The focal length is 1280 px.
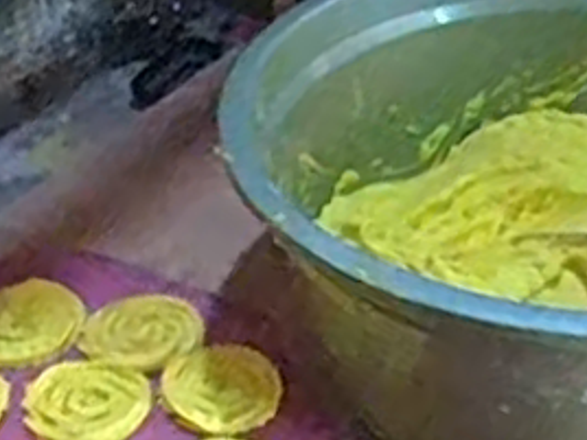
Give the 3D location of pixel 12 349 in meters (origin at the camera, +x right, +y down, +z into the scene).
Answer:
(-0.183, 0.084, 0.845)

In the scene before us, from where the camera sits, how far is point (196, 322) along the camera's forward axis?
0.850m

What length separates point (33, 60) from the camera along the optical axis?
123.0 cm

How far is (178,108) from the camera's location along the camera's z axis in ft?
3.537

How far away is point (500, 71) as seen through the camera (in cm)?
94.7

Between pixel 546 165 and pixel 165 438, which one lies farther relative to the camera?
pixel 546 165

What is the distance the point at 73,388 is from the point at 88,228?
22.8 centimetres

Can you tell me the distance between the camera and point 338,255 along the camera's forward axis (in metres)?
0.641

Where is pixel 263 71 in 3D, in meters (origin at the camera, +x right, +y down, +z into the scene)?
(-0.018, -0.093, 0.795)

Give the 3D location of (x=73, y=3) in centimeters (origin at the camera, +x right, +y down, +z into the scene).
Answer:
(-21.8, -21.5, 126.4)

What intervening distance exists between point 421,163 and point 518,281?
20.5 centimetres

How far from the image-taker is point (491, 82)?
95.3 cm

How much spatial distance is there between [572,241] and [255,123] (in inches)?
8.11

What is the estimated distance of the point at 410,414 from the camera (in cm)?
71.7

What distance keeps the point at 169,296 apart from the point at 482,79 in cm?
28.5

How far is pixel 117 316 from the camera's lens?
860 millimetres

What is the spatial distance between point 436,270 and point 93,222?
13.94 inches

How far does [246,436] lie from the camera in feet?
2.542

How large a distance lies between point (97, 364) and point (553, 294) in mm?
291
